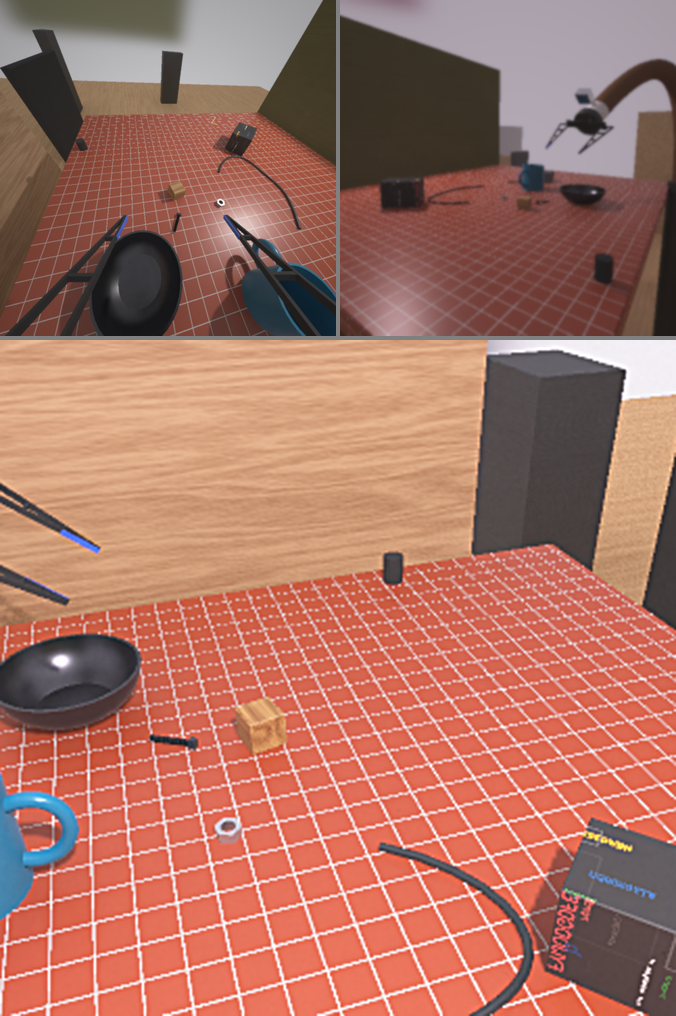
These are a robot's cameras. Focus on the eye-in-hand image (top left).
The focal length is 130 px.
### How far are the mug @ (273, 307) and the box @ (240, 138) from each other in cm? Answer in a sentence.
Going straight from the mug @ (273, 307) to the box @ (240, 138) covers 38 centimetres.

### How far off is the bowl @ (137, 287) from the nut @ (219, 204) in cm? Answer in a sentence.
The actual distance between the nut @ (219, 204) and the bowl @ (137, 287) is close to 22 centimetres.

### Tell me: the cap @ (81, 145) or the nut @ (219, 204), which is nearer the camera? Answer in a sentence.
Checking the cap @ (81, 145) against the nut @ (219, 204), the one with less depth is the nut.

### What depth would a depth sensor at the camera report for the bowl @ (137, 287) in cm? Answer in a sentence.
The bowl @ (137, 287) sits 20 centimetres from the camera.

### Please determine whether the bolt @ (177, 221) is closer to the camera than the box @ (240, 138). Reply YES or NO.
YES

